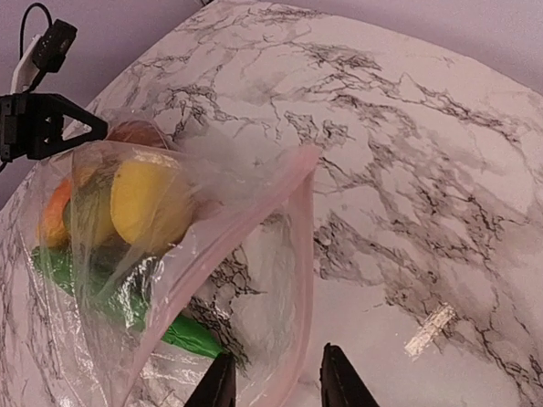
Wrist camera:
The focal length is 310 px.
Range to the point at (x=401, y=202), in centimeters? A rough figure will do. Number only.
20

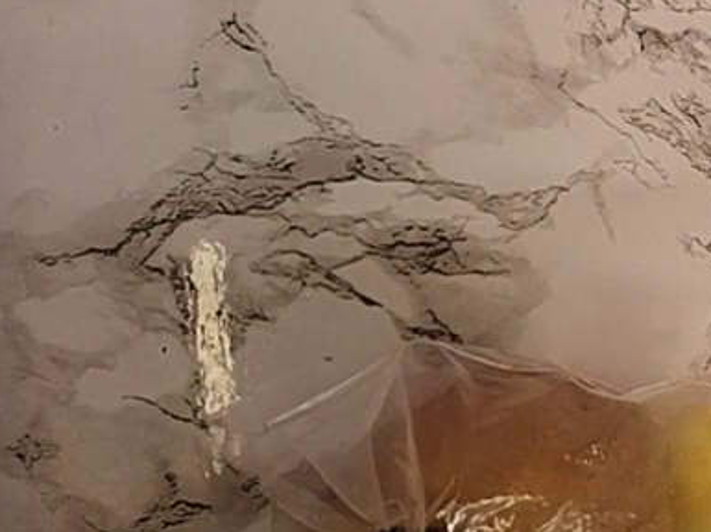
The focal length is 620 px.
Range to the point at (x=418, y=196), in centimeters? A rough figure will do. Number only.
17

